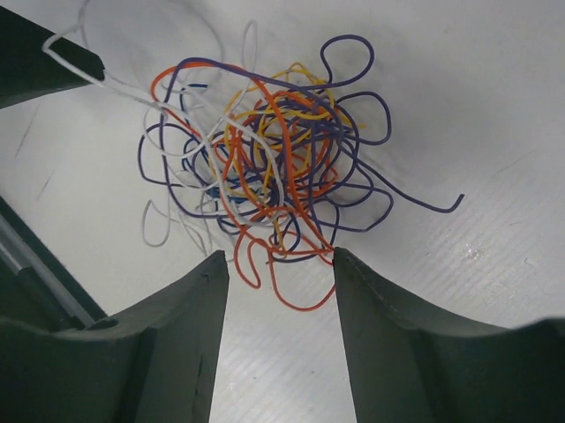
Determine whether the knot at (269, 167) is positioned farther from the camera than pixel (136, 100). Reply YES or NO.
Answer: NO
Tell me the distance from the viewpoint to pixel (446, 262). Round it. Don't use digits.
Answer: nineteen centimetres
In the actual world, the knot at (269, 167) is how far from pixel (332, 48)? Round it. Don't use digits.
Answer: eight centimetres
